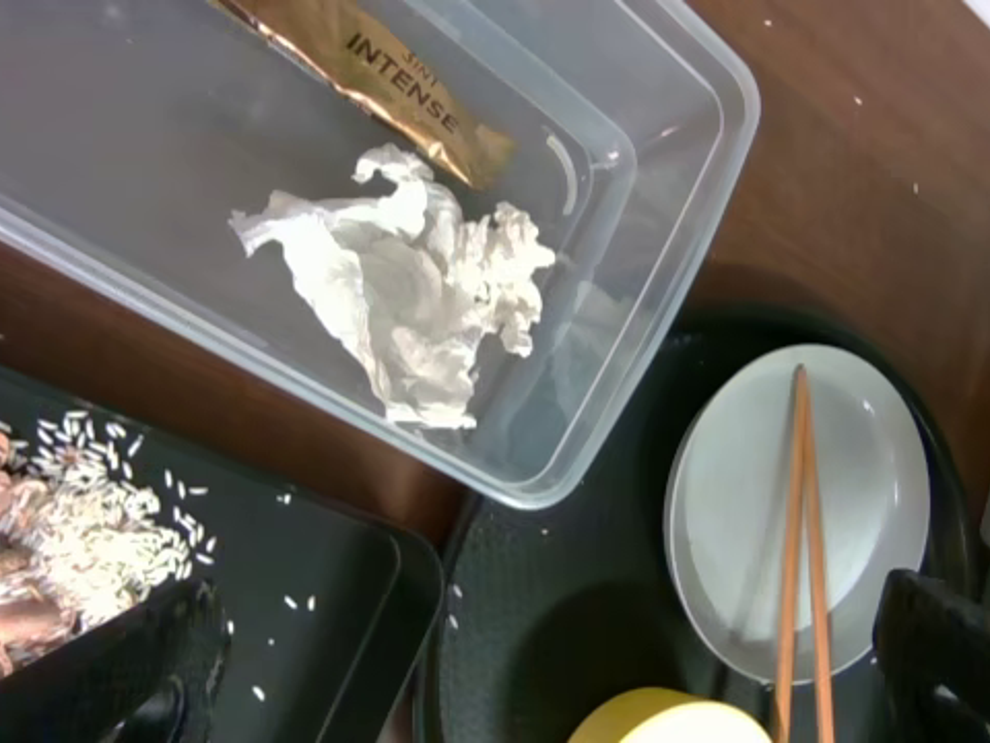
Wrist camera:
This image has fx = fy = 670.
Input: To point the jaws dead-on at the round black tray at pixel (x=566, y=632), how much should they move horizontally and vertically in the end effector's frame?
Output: You'd go 0.5 cm to the right and 18.8 cm down.
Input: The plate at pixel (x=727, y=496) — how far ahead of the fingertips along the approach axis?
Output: The plate at pixel (x=727, y=496) is 23.1 cm ahead.
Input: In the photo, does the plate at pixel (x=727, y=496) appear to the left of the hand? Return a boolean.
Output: false
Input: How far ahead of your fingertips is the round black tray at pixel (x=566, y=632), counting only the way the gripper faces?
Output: About 17.0 cm along the axis.
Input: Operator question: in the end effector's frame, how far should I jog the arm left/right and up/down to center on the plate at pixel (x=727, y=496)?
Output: The sideways and vertical offset from the gripper's axis to the plate at pixel (x=727, y=496) is 9.4 cm to the right and 15.1 cm down.
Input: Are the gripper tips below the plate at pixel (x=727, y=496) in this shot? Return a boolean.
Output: True.
